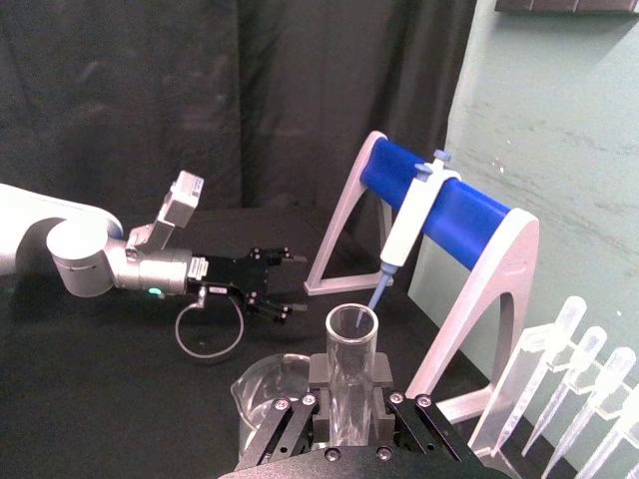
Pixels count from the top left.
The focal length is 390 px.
From point (x=474, y=422), how far is point (x=81, y=331), in centimetres? Just the number.
52.3
Point (x=99, y=288) to point (x=223, y=61), how far, in centimetres? Just the number.
49.5
Q: distance between point (x=123, y=107) and point (x=447, y=371), in centimetres? Just the number.
72.1
How far off is point (x=99, y=288) from whoever took this picture, in centimetres? Just the number.
46.5
